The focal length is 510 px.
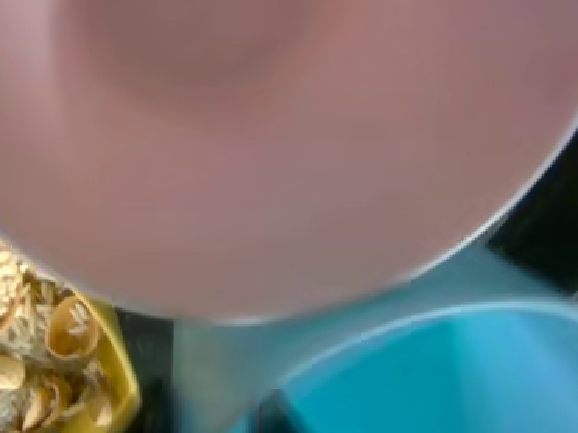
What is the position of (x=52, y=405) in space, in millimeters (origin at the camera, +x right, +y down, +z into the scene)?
(-72, 58, 143)

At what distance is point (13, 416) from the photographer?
0.457 feet

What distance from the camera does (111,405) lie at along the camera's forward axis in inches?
5.59

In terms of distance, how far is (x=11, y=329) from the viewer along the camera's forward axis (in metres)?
0.138

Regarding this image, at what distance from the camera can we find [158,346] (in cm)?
16.6

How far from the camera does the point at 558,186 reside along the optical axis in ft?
0.562

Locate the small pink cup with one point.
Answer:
[228, 112]

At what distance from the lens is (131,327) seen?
6.33 inches

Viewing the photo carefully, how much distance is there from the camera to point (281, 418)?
7.4 cm

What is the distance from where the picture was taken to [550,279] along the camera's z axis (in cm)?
17.2
